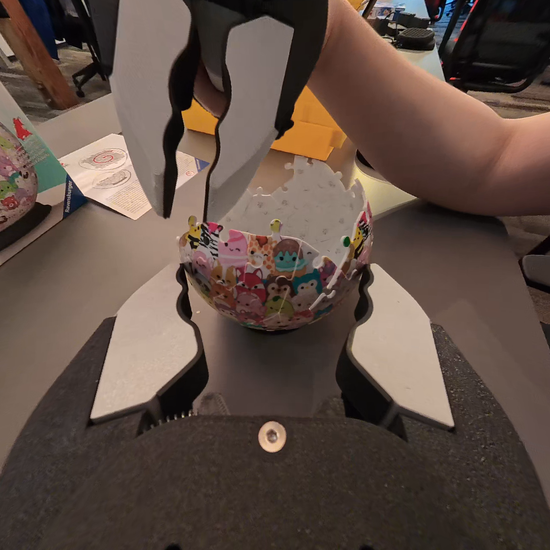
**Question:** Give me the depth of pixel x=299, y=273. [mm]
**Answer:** 109

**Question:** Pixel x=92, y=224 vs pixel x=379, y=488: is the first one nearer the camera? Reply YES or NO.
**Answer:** NO.

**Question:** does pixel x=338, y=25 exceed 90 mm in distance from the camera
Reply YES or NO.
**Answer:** YES.

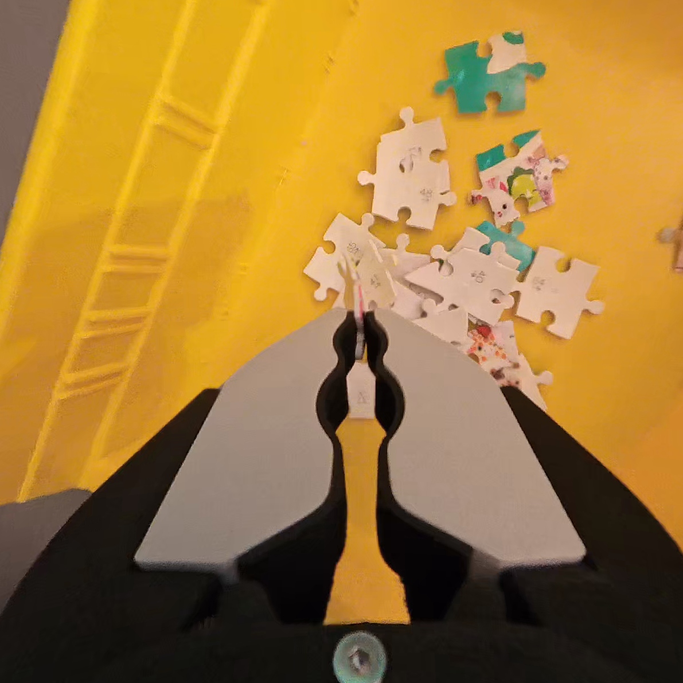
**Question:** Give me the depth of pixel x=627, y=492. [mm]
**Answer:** 71

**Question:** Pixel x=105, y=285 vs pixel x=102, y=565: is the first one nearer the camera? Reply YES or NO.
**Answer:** NO.

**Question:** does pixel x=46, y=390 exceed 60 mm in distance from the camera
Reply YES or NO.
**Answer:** YES.

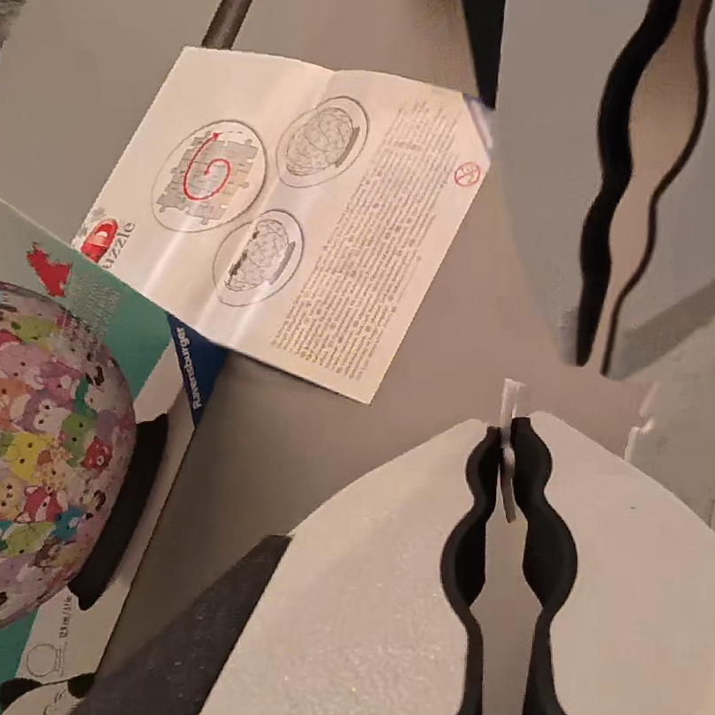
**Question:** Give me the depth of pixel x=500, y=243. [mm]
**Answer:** 303

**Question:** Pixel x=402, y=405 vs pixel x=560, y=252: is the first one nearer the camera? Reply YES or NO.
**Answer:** NO.

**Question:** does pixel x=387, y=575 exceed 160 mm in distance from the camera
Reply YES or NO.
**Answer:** NO.

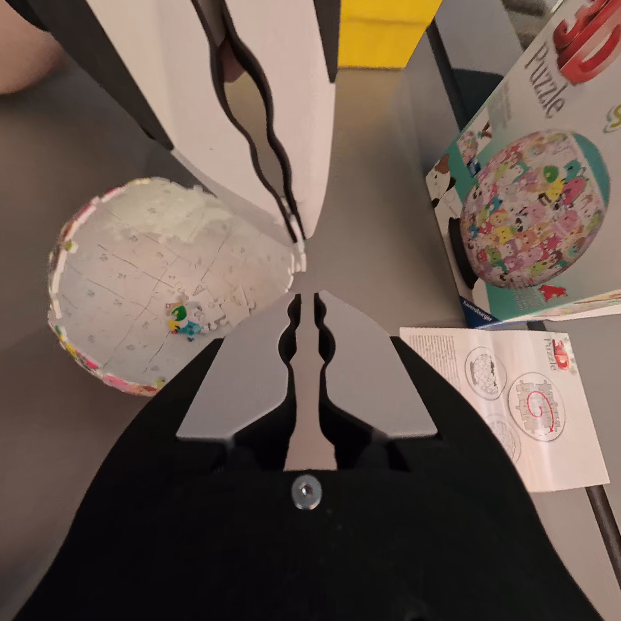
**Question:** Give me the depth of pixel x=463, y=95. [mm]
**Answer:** 377

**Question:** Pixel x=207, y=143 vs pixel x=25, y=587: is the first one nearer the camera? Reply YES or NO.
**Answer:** YES.

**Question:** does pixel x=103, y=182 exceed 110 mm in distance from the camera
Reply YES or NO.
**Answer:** YES.

